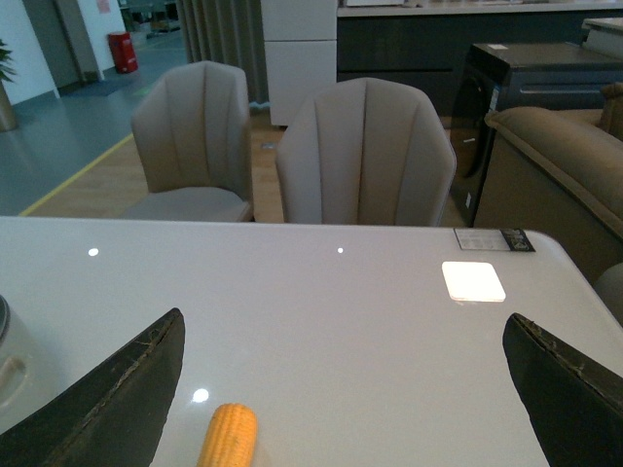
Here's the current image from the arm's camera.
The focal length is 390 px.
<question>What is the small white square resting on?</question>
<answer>The white table</answer>
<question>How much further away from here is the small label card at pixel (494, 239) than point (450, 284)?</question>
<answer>0.113 m</answer>
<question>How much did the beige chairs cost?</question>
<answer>The photo can't tell us their price.</answer>
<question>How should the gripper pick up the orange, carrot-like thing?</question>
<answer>Close the fingers gently across its narrow sides, then lift it straight up.</answer>
